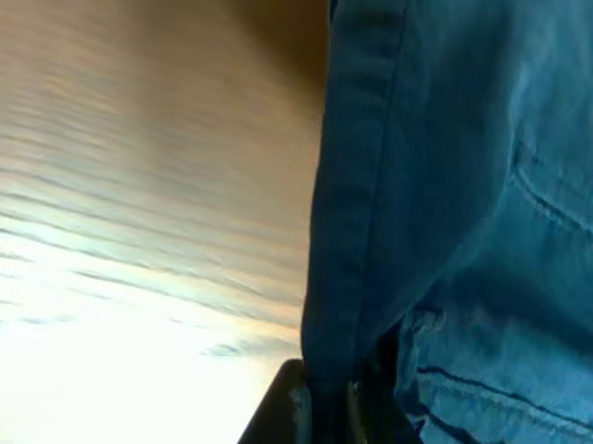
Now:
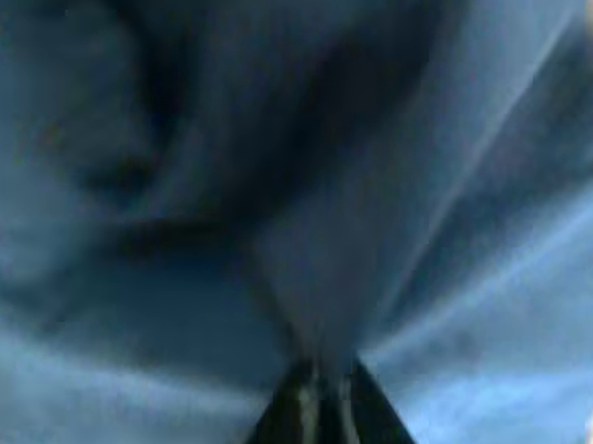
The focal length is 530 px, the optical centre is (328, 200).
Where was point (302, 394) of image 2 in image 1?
on the gripper
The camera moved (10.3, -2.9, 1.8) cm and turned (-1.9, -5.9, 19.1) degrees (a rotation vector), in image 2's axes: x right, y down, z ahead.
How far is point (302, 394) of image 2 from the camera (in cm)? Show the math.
Match in image 1: it moves with the camera, so can't triangulate
Estimated depth ≈ 8.0 cm
